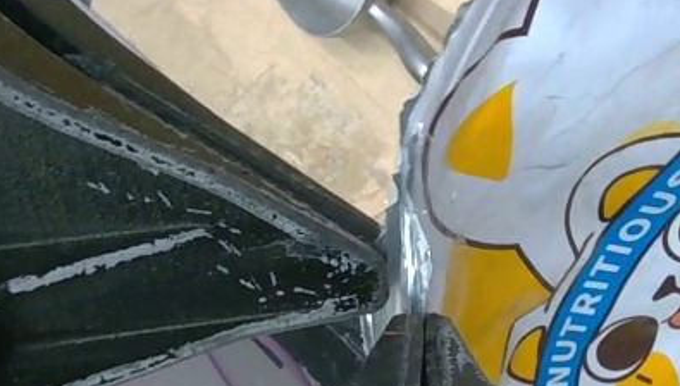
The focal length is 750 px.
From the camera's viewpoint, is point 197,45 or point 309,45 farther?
point 197,45

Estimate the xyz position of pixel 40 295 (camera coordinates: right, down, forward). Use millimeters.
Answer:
(-51, 18, 134)

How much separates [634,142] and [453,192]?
4.8 cm

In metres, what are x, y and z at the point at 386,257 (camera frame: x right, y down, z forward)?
(0.009, 0.012, 0.143)

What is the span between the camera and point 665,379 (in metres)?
0.217

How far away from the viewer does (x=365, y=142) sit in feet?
1.693

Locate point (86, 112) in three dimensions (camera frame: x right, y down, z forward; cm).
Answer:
(-3.6, -1.1, 11.4)

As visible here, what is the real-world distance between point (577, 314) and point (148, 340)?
0.371 feet

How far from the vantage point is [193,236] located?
0.131 meters

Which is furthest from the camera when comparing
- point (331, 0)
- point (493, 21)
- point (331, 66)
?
point (331, 66)

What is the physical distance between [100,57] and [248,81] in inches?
18.24

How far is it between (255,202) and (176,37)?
0.534m

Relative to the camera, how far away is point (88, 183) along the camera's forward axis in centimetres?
12.5

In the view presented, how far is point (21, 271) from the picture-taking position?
0.126 metres

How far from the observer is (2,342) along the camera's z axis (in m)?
0.136

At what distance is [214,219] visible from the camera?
0.130 m

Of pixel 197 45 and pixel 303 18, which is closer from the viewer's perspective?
pixel 303 18

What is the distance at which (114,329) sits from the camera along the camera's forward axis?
0.138 m

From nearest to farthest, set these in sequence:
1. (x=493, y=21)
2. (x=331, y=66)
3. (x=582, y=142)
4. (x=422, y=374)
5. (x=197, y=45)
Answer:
(x=422, y=374) < (x=493, y=21) < (x=582, y=142) < (x=331, y=66) < (x=197, y=45)

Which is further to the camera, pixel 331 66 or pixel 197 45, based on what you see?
pixel 197 45

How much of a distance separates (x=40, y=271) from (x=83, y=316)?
0.54 inches

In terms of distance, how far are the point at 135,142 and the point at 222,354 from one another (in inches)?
21.44

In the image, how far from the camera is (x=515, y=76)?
14.3 cm
